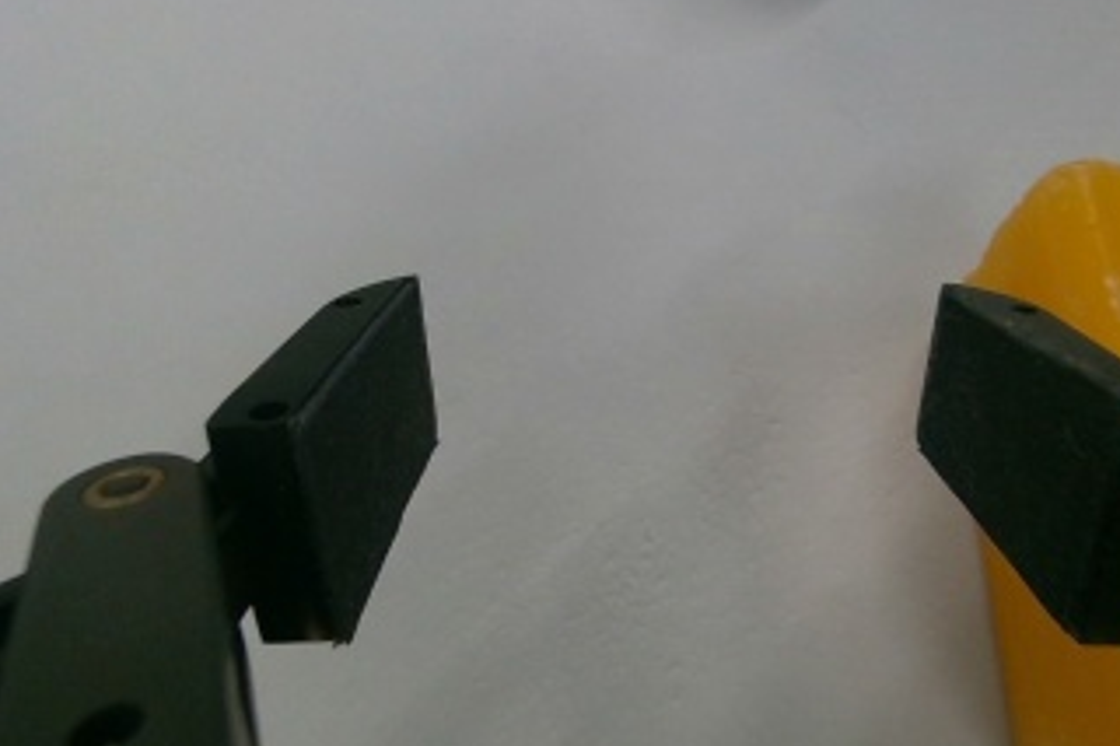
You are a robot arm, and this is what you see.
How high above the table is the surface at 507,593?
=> ~0.000 meters
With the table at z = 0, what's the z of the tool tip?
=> ~0.074 meters
